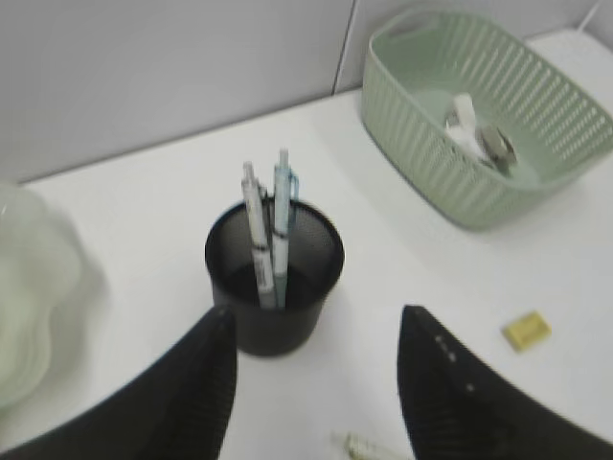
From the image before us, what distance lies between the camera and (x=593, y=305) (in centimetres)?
38.5

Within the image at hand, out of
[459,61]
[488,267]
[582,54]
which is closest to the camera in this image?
[488,267]

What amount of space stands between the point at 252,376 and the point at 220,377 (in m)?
0.241

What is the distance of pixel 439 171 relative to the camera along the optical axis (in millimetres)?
377

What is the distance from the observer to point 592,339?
1.212 ft

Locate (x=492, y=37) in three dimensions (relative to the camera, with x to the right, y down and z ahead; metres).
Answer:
(0.184, -0.172, 0.470)

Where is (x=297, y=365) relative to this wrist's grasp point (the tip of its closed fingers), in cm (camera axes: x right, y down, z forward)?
(-0.9, 7.4, 21.5)

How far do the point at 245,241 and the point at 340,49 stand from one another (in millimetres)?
240

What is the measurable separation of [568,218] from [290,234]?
0.273m

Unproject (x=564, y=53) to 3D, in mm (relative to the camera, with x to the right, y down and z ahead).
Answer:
(302, -186, 557)

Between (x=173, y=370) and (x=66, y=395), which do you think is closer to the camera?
(x=173, y=370)

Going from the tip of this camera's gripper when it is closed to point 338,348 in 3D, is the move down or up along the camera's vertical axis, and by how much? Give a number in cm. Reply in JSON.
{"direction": "down", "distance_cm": 6.4}

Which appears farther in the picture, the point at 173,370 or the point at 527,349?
the point at 527,349

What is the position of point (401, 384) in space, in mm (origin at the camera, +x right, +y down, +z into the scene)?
(23, 42, 114)

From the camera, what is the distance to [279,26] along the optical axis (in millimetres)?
402

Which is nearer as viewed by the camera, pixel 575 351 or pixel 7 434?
pixel 7 434

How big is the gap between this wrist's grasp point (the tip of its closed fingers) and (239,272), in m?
0.223

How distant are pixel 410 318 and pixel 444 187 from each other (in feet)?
0.956

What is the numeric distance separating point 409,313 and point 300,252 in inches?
8.37

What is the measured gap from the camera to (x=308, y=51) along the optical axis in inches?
17.43

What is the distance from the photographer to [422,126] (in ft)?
1.208

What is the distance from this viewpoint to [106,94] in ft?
1.223

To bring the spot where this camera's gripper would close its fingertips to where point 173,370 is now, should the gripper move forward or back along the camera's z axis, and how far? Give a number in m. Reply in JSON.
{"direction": "back", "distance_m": 0.034}

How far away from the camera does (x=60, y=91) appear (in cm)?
35.2

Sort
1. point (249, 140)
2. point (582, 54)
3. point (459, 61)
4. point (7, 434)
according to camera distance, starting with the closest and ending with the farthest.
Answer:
point (7, 434) < point (249, 140) < point (459, 61) < point (582, 54)

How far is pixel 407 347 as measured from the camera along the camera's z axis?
0.356 ft

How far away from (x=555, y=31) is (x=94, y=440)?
674 mm
